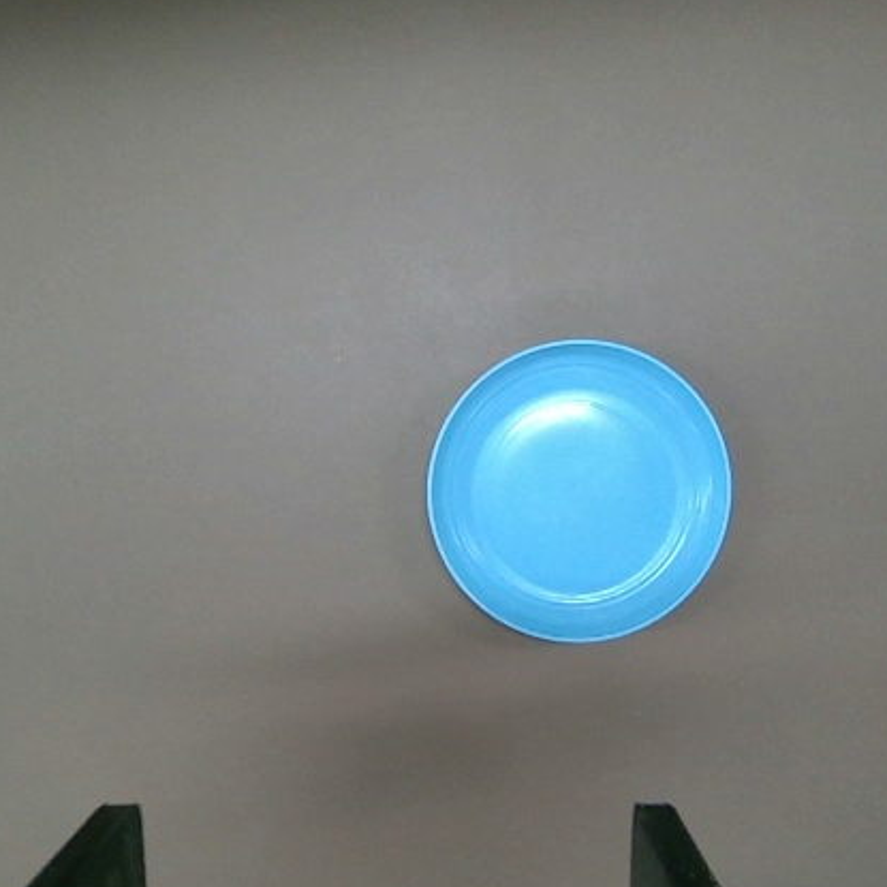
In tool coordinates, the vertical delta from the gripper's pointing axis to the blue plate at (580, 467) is 5.6 cm up.
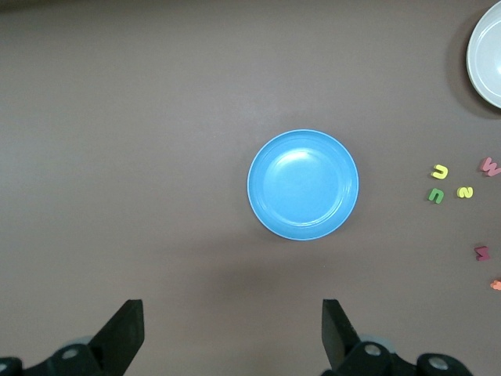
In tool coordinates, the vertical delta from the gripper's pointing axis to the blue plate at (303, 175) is 5.6 cm up.
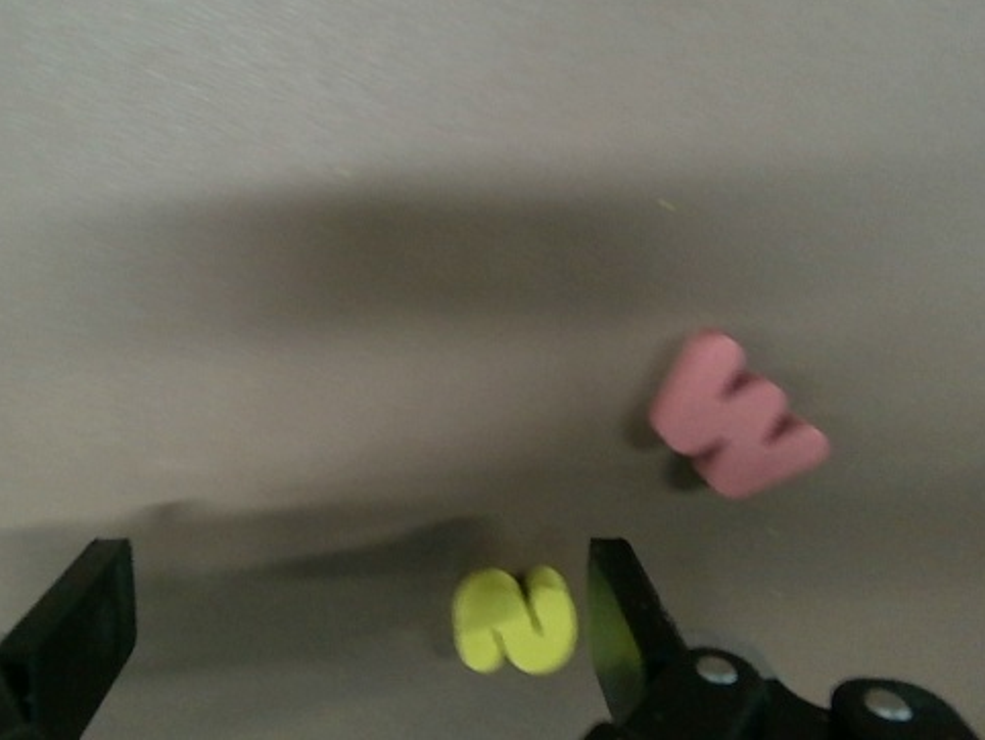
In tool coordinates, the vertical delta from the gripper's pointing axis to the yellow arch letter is 1.6 cm down.
